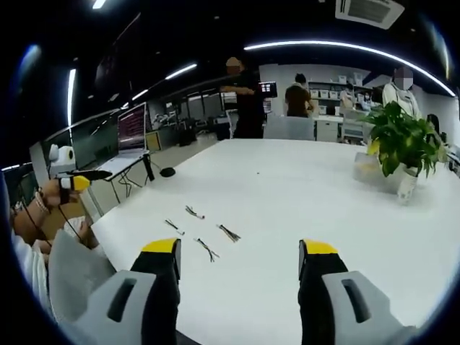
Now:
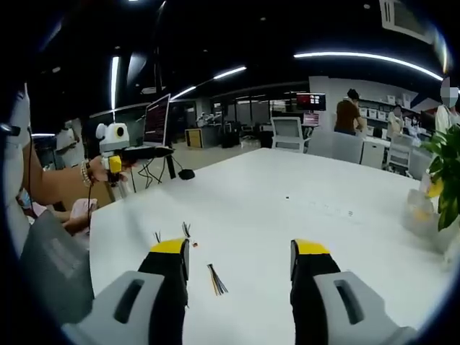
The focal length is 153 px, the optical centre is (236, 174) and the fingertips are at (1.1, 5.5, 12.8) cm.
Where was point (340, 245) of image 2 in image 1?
[309, 202]
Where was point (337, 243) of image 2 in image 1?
[307, 201]
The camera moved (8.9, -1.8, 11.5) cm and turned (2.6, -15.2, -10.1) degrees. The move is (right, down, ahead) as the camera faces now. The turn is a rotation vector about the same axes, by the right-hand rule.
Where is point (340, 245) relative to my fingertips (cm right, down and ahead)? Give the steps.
Same point in image 1: (309, 202)
Lens distortion: too large to triangulate
Estimated depth ≈ 25.2 cm
Right of the camera ≈ 22.9 cm
Down from the camera ≈ 15.5 cm
From the fingertips = (right, down, depth) - fingertips = (22.9, 15.5, 25.2) - (1.1, 5.5, 12.8) = (21.8, 10.0, 12.4) cm
Is that point where the fingertips would close? no
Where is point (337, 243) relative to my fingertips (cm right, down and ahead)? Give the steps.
Same point in image 1: (307, 201)
Lens distortion: too large to triangulate
Estimated depth ≈ 25.8 cm
Right of the camera ≈ 22.4 cm
Down from the camera ≈ 15.3 cm
From the fingertips = (right, down, depth) - fingertips = (22.4, 15.3, 25.8) - (1.1, 5.5, 12.8) = (21.3, 9.8, 13.0) cm
Is that point where the fingertips would close? no
